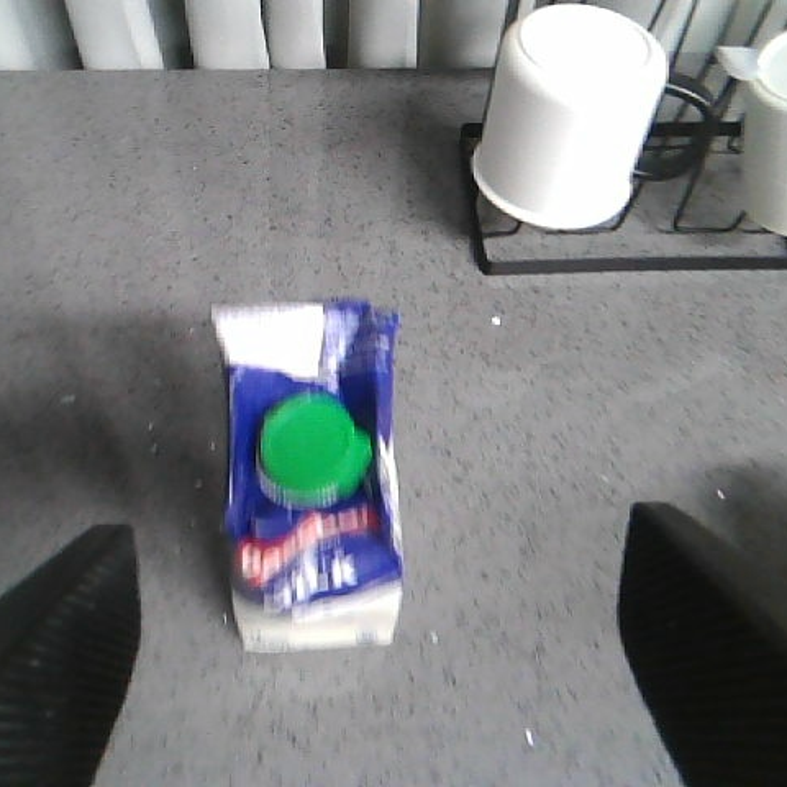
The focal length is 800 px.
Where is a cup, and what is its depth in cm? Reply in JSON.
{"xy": [584, 77], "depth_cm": 41.0}
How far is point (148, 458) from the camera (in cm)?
45.5
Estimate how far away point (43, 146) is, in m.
0.567
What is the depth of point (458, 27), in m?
0.610
